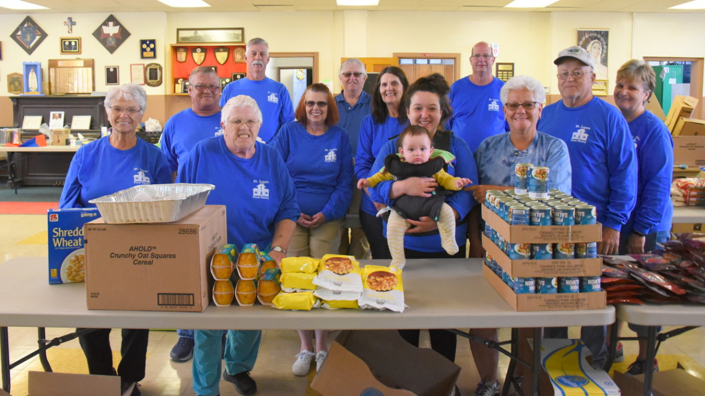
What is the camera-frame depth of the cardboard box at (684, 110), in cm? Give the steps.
Edges: (688, 96), (670, 132)
Actual size across the view: about 37.7 cm
Size in the image = sqrt((688 - 670)^2 + (132 - 96)^2) = 40 px
Focal length: about 490 px
Depth = focal length * actual size / size in the image = 490 * 37.7 / 40 = 461.8 cm
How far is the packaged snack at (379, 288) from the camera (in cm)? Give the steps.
Edges: (357, 299), (404, 299)
Actual size across the view: about 16.7 cm
Size in the image = 404 - 357 = 47 px
Depth = focal length * actual size / size in the image = 490 * 16.7 / 47 = 174.1 cm
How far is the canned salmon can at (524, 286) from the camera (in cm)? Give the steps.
Edges: (513, 286), (535, 286)
Actual size across the view: about 7.7 cm
Size in the image = 535 - 513 = 22 px
Depth = focal length * actual size / size in the image = 490 * 7.7 / 22 = 171.5 cm
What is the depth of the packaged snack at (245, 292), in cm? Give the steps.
Edges: (245, 279), (245, 306)
Actual size across the view: about 9.3 cm
Size in the image = 306 - 279 = 27 px
Depth = focal length * actual size / size in the image = 490 * 9.3 / 27 = 168.8 cm
